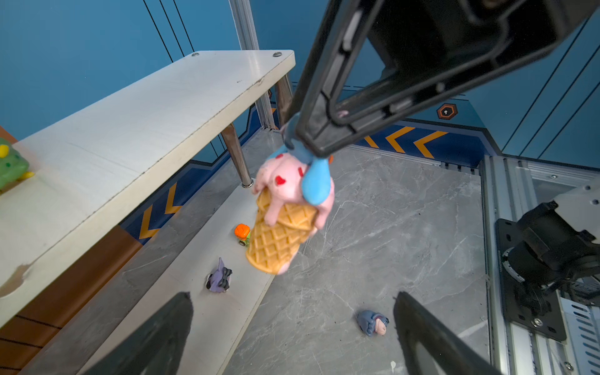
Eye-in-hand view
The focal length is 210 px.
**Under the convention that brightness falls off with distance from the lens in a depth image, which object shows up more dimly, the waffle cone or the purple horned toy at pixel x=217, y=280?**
the purple horned toy

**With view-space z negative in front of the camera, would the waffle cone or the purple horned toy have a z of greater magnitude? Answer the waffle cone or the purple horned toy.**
the purple horned toy

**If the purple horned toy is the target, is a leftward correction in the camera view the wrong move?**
no

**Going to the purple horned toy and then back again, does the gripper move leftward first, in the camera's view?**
yes

